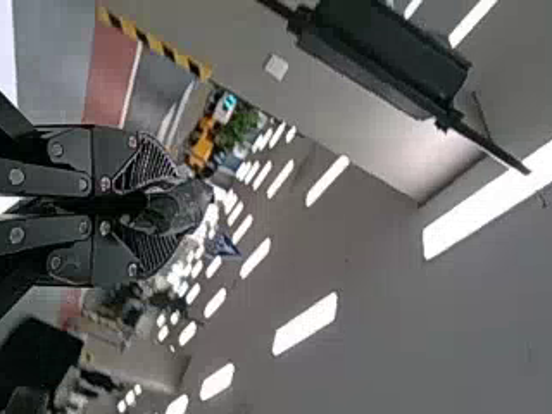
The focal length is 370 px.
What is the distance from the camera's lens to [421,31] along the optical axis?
151.3 centimetres

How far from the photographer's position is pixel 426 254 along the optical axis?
8.272 feet

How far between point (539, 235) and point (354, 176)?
283.5 centimetres

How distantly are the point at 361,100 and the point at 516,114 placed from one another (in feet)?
3.453

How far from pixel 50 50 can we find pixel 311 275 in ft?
10.257

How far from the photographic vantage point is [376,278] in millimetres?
2967

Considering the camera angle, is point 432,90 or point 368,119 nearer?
point 432,90

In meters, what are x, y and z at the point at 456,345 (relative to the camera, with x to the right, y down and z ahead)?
(0.953, 0.736, 1.918)

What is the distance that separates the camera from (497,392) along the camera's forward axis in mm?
1587

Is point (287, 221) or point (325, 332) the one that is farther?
point (287, 221)

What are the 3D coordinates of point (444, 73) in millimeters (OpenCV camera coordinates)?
(725, -578, 1564)

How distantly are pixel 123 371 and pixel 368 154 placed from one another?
20.915 feet

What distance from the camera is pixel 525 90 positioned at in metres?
2.444

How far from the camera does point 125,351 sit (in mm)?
7163

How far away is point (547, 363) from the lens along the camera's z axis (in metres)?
1.454

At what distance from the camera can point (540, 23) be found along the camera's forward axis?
2.654 m

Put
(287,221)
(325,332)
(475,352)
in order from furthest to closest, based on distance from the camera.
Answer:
(287,221) > (325,332) > (475,352)
